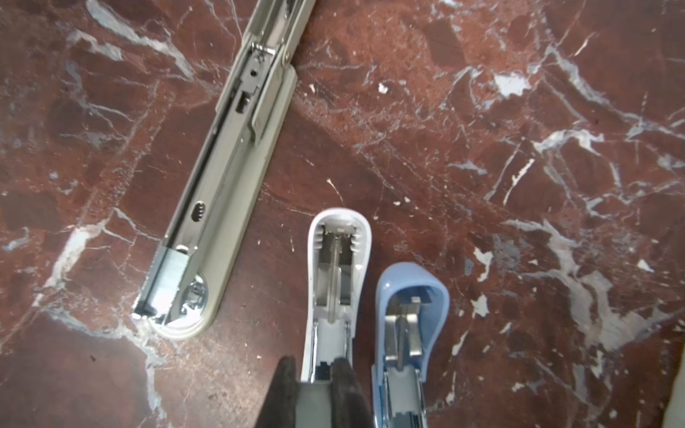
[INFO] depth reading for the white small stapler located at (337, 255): 5.4 inches
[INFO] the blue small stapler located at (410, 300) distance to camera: 4.8 inches
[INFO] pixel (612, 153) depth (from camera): 7.6 inches
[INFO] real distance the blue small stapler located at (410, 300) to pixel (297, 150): 3.8 inches
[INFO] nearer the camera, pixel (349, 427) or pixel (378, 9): Pixel (349, 427)
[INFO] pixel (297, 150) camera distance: 6.7 inches
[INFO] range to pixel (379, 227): 6.7 inches
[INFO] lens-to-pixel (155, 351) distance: 5.9 inches
